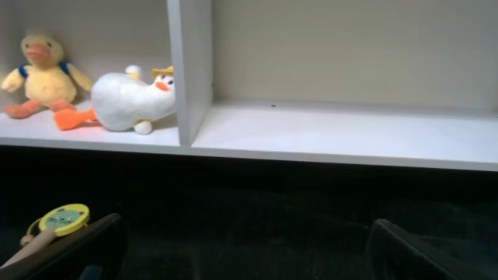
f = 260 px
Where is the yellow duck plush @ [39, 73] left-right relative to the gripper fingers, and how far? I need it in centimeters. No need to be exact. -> 31cm to the left.
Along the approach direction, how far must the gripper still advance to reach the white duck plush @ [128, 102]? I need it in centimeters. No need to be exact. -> About 22cm.
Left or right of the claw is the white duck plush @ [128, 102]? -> Left.
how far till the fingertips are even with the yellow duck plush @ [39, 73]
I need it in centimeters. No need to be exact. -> About 30cm.
